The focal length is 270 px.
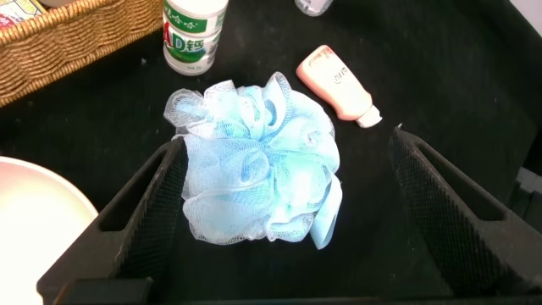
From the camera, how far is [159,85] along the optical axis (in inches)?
10.75

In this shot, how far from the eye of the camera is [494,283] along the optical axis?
0.218 ft

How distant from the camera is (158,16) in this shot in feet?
0.91

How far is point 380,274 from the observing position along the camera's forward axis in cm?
29.4

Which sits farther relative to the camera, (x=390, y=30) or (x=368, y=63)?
(x=390, y=30)

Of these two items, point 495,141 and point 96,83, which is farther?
point 495,141

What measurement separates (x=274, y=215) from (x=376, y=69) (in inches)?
11.42

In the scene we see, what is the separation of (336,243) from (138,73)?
0.27 metres

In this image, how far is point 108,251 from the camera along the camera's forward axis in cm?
6.7

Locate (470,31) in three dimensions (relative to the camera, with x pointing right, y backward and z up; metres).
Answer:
(0.373, -0.493, 0.218)

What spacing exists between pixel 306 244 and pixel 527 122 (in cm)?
47.7

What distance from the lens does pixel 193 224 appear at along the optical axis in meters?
0.18

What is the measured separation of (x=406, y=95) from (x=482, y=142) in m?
0.15

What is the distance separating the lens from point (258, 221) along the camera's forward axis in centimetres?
19.3

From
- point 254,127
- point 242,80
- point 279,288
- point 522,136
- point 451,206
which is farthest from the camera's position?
point 522,136

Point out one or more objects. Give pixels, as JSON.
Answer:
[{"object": "fluffy light-blue mesh pouf", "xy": [258, 165]}]

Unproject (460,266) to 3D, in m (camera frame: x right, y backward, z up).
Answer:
(0.056, -0.078, -0.033)

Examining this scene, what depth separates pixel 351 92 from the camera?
320mm
